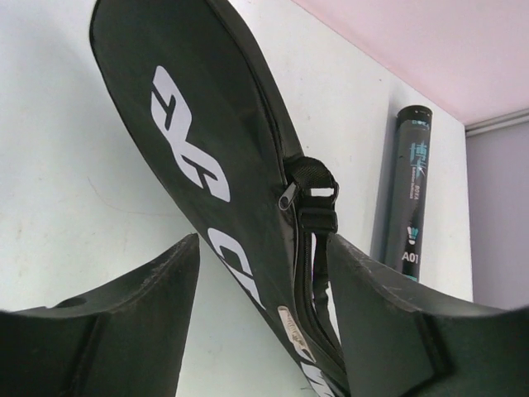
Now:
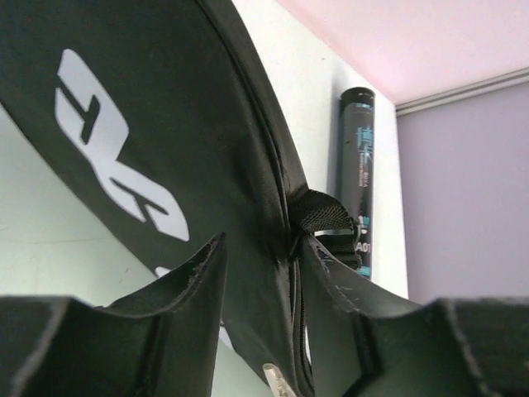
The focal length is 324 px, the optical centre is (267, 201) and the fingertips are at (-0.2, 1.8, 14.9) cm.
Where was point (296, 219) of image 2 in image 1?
[291, 173]
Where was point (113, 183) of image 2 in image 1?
[183, 158]
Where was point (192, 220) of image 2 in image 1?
[231, 183]
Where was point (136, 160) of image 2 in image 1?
[197, 139]
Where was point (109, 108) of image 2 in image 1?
[181, 103]
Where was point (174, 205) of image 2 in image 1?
[221, 172]
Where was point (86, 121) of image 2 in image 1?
[167, 114]
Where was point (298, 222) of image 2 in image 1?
[292, 174]
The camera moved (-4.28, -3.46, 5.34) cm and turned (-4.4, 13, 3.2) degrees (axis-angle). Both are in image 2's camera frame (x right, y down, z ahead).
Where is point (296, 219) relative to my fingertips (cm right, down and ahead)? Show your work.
Same point in image 1: (291, 173)
Lens distortion: small
With the camera's turn undone = (291, 173) rotated by (4.4, -13, -3.2) degrees = (215, 148)
Disparity in x = 215 - 296 = -81 px
Pixels from centre = 215 - 267 = -52 px
Depth = (focal length * move right - pixels from centre * move ahead) / disparity = (324 * (-4.28) - (-52) * 5.34) / (-81) = (-1386.72 - (-277.68)) / (-81) = -1109.04 / (-81) = 13.7 cm
Right of the camera = (x - centre x) * depth / focal length = (296 - 267) * 13.7 / 324 = 1.2 cm
Down from the camera = (y - centre y) * depth / focal length = (219 - 201) * 13.7 / 324 = 0.8 cm
Offset = (right, down, depth) - fingertips = (1.2, 0.8, 13.7) - (-0.2, 1.8, 14.9) = (1.4, -1.0, -1.2) cm
Between the fingers? maybe
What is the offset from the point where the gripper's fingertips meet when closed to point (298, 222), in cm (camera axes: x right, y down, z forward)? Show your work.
Same point in image 1: (292, 174)
Lens distortion: small
With the camera's turn undone = (292, 174) rotated by (4.4, -13, -3.2) degrees = (216, 149)
Disparity in x = 216 - 298 = -82 px
Pixels from centre = 216 - 267 = -51 px
Depth = (focal length * move right - pixels from centre * move ahead) / disparity = (324 * (-4.28) - (-51) * 5.34) / (-82) = (-1386.72 - (-272.34)) / (-82) = -1114.38 / (-82) = 13.6 cm
Right of the camera = (x - centre x) * depth / focal length = (298 - 267) * 13.6 / 324 = 1.3 cm
Down from the camera = (y - centre y) * depth / focal length = (222 - 201) * 13.6 / 324 = 0.9 cm
Offset = (right, down, depth) - fingertips = (1.3, 0.9, 13.6) - (-0.2, 1.8, 14.9) = (1.5, -0.9, -1.3) cm
Between the fingers? maybe
